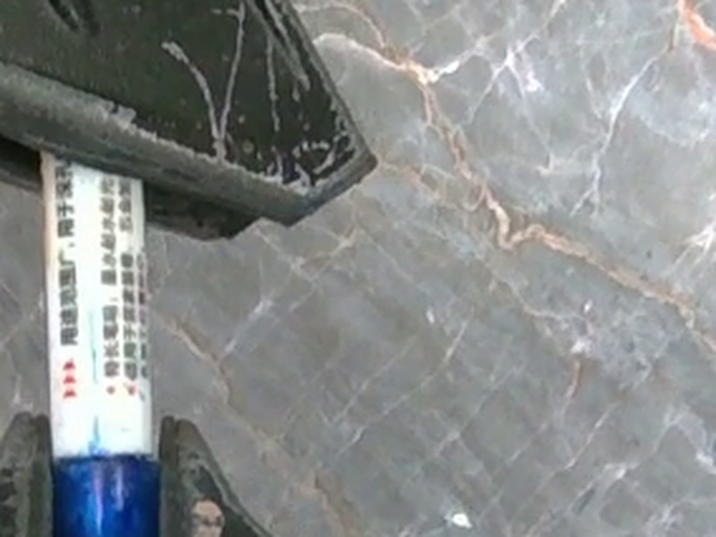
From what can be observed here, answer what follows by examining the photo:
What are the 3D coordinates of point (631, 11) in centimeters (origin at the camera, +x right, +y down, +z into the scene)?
(6.5, -6.3, 29.1)

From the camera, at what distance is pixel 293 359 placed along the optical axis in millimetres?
313

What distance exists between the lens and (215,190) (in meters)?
0.12

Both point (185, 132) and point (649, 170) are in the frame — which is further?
point (649, 170)

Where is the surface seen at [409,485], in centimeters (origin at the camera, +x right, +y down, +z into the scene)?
(1.3, 6.1, 31.5)

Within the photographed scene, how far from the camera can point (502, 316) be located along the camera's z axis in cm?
30.6

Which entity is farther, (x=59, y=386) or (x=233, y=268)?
(x=233, y=268)

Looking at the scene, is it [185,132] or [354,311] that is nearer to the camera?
[185,132]

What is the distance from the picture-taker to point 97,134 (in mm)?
110

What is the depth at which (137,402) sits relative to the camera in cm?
11.4

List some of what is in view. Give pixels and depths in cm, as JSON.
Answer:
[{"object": "white printed barrel", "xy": [102, 303], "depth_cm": 11.4}]

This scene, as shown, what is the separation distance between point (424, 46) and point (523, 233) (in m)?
0.06

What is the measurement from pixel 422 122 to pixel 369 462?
0.10 m

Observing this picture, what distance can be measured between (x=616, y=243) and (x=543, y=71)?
0.157 feet

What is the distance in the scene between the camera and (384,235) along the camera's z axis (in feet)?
1.00

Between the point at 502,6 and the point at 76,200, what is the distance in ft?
0.65

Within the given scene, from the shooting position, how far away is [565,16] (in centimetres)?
29.3

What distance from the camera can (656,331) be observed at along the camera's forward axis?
0.994ft
